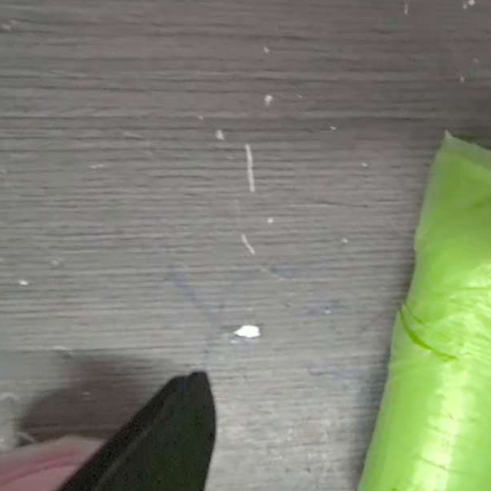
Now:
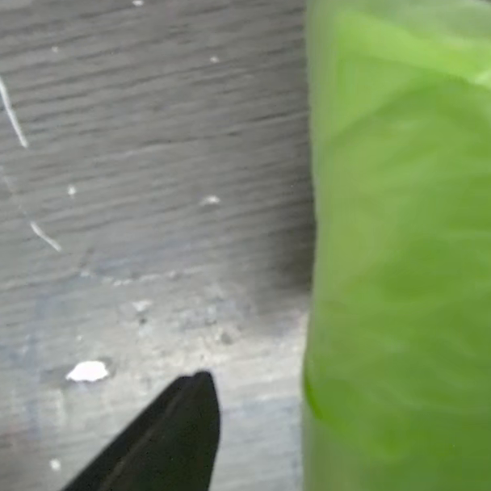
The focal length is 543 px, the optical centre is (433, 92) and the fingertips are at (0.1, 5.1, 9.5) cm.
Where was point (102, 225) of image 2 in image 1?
[281, 243]
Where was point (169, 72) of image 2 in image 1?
[340, 166]
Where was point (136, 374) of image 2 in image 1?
[273, 338]
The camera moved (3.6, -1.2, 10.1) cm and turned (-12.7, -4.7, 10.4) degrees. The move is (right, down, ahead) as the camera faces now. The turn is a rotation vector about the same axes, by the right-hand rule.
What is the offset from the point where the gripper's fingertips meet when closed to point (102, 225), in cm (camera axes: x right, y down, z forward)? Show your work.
Same point in image 1: (281, 243)
Lens distortion: small
Corrected for the turn = (281, 243) rotated by (12.7, 4.7, -10.4) degrees = (350, 137)
Shift in x = 350 - 102 = 248 px
Pixels from centre = 350 - 433 = -83 px
Depth = (focal length * move right - pixels from centre * move ahead) / shift = (543 * 3.6 - (-83) * 10.1) / 248 = (1954.8 - (-838.3)) / 248 = 2793.1 / 248 = 11.3 cm
Right of the camera = (x - centre x) * depth / focal length = (102 - 433) * 11.3 / 543 = -6.9 cm
Down from the camera = (y - centre y) * depth / focal length = (225 - 92) * 11.3 / 543 = 2.8 cm
From the fingertips = (right, down, depth) - fingertips = (-6.9, 2.8, 11.3) - (0.1, 5.1, 9.5) = (-7.0, -2.3, 1.8) cm
Between the fingers? no
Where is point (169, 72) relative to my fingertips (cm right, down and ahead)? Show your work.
Same point in image 1: (340, 166)
Lens distortion: small
Corrected for the turn = (340, 166) rotated by (12.7, 4.7, -10.4) degrees = (390, 57)
Shift in x = 390 - 169 = 221 px
Pixels from centre = 390 - 433 = -43 px
Depth = (focal length * move right - pixels from centre * move ahead) / shift = (543 * 3.6 - (-43) * 10.1) / 221 = (1954.8 - (-434.3)) / 221 = 2389.1 / 221 = 10.8 cm
Right of the camera = (x - centre x) * depth / focal length = (169 - 433) * 10.8 / 543 = -5.3 cm
Down from the camera = (y - centre y) * depth / focal length = (72 - 92) * 10.8 / 543 = -0.4 cm
From the fingertips = (right, down, depth) - fingertips = (-5.3, -0.4, 10.8) - (0.1, 5.1, 9.5) = (-5.4, -5.5, 1.3) cm
Between the fingers? no
